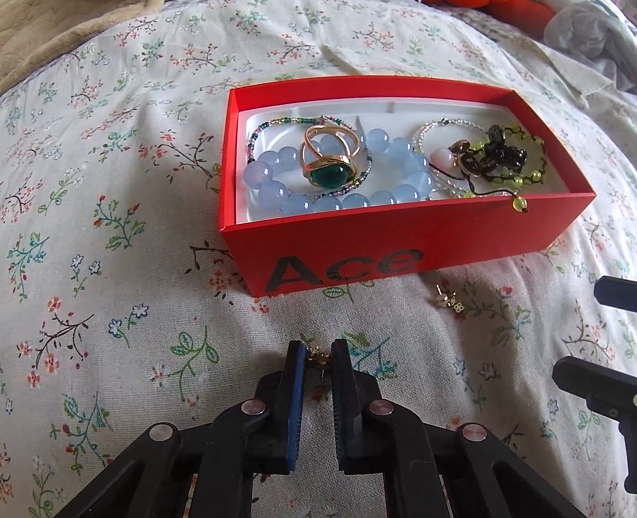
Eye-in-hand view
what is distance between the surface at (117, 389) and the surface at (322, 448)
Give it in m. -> around 0.095 metres
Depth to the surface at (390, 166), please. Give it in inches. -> around 5.1 inches
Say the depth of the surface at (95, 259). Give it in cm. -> around 13.5 centimetres
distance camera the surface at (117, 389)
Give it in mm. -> around 103 millimetres
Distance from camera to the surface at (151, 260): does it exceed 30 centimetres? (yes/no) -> no
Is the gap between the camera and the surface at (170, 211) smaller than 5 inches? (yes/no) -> no
